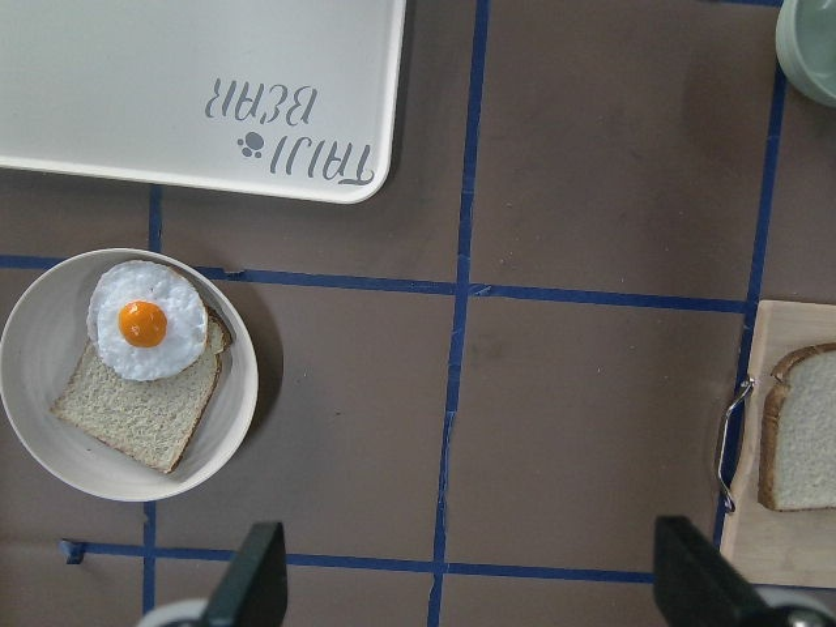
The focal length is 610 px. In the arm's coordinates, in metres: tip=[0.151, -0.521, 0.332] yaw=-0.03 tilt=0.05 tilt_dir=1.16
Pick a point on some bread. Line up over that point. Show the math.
Bread: at (797, 480)
Where the gripper would land: (429, 359)
Gap right in the picture ≈ 0.291 m
Gap up in the picture ≈ -0.101 m
Picture right, in the arm's axes = (cos(yaw), sin(yaw)) = (cos(-0.03), sin(-0.03)) = (1.000, -0.030)
Picture up, in the arm's axes = (-sin(yaw), cos(yaw)) = (0.030, 1.000)
Move = gap right * picture right + gap up * picture up = 0.291 * (1.000, -0.030) + (-0.101) * (0.030, 1.000) = (0.288, -0.110) m
Goal = tip + move = (0.151, -0.521) + (0.288, -0.110) = (0.439, -0.631) m
Distance to move = sqrt(0.288^2 + (-0.110)^2) = 0.308 m
Lined up before moving (within 0.02 m)? 0.308 >= 0.02, so no
